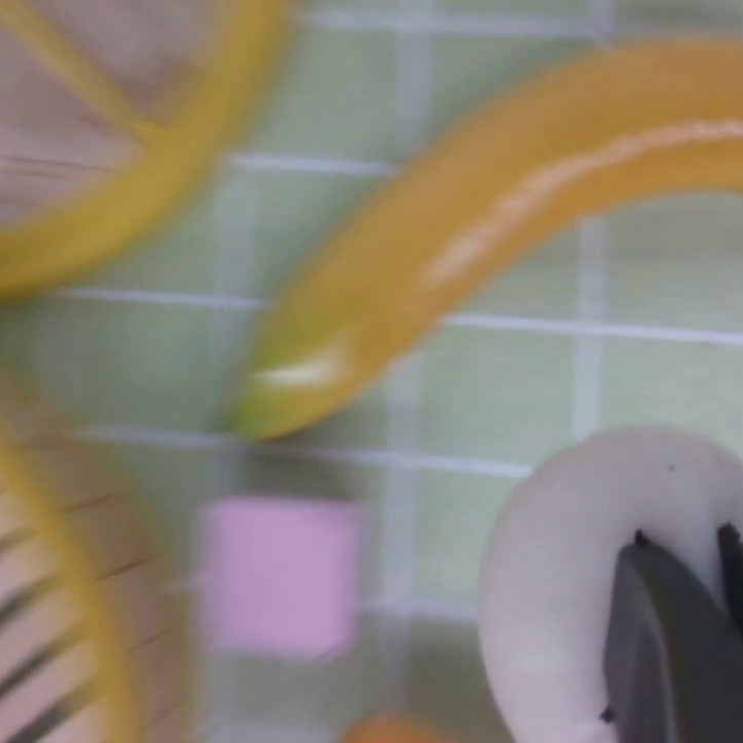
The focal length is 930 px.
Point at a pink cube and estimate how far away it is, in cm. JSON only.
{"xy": [280, 540], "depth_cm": 22.6}
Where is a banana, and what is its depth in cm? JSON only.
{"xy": [679, 115], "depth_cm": 21.7}
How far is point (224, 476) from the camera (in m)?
0.265
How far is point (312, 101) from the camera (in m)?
0.264
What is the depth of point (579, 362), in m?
0.254
